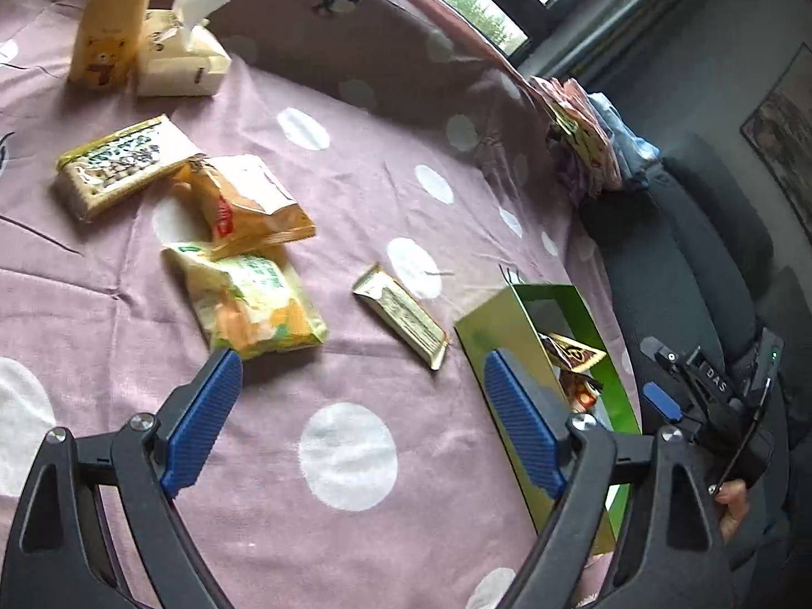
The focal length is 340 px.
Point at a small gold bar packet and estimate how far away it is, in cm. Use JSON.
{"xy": [402, 317], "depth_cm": 26.8}
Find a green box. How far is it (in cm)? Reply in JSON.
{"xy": [500, 328], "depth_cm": 27.1}
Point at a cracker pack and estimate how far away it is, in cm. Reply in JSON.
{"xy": [117, 166], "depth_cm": 17.8}
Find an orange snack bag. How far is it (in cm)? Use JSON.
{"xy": [248, 208], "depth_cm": 20.8}
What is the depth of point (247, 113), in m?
0.31
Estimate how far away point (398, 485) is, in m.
0.18
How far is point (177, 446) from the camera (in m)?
0.06
